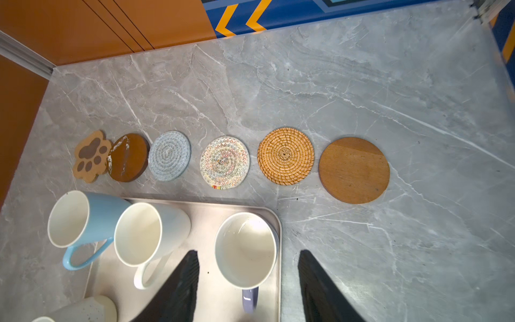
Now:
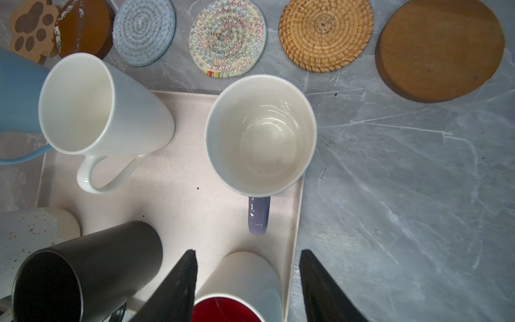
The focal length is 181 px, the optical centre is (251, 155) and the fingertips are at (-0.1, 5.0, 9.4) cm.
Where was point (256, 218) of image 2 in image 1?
[248, 302]
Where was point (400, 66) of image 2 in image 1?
[333, 182]
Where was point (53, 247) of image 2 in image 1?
out of view
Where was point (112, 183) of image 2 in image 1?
[152, 278]
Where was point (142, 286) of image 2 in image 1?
out of view
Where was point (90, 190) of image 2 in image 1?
[140, 288]
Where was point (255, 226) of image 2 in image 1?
[248, 308]
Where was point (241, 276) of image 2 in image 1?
out of view
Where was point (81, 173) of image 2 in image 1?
[136, 277]
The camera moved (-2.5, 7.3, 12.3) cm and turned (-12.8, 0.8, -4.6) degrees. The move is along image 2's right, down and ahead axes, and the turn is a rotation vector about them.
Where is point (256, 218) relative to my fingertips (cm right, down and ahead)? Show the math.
Same point in image 1: (248, 302)
Lens distortion: small, but non-square pixels can throw off triangulation
Depth ≈ 14.9 cm
Right of the camera ≈ 0.4 cm
Down from the camera ≈ 4.9 cm
From the fingertips = (right, down, depth) - fingertips = (0.4, 4.9, 14.9) - (-0.1, 5.0, 9.4) = (0.5, -0.1, 5.5) cm
Between the fingers? no
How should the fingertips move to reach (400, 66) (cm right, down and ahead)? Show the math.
Same point in image 1: (333, 182)
Lens distortion: small, but non-square pixels can throw off triangulation
Depth ≈ 19.4 cm
Right of the camera ≈ 16.1 cm
Down from the camera ≈ -9.0 cm
From the fingertips = (right, down, depth) - fingertips = (16.1, -9.0, 19.4) - (-0.1, 5.0, 9.4) = (16.2, -14.0, 10.0) cm
Between the fingers? no
